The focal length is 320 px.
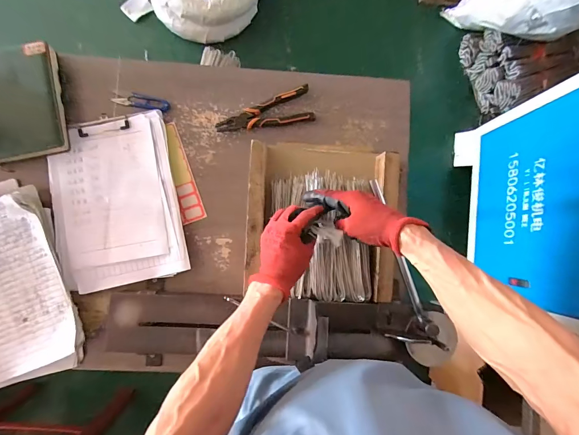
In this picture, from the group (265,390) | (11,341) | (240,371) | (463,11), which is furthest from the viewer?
(463,11)

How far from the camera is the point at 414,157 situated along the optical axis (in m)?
1.39

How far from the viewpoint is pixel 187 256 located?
594mm

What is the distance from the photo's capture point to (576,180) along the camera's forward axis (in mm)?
806

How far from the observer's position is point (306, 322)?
56.6 centimetres

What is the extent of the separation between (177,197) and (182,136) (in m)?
0.12

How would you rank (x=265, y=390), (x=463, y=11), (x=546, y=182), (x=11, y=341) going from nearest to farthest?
(x=265, y=390) < (x=11, y=341) < (x=546, y=182) < (x=463, y=11)

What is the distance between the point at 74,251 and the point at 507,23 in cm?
143.6

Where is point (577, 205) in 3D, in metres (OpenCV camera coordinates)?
(0.710, -0.029, 0.791)

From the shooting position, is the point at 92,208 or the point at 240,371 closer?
the point at 240,371

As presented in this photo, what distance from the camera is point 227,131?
62.5 centimetres

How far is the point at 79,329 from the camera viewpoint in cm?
56.3

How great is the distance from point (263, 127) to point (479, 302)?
1.514 feet

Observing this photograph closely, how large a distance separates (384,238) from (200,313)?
1.092 ft

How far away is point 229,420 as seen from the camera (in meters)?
0.35

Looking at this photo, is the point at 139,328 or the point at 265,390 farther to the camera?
the point at 139,328

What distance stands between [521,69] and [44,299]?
158.5 cm

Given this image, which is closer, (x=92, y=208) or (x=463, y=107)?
(x=92, y=208)

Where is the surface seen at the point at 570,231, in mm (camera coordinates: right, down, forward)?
(704, 35, 804)

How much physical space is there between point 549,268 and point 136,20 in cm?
158.3

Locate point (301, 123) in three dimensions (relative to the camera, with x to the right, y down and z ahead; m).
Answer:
(0.023, -0.185, 0.633)

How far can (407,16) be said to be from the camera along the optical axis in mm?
1299

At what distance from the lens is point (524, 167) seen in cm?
97.1
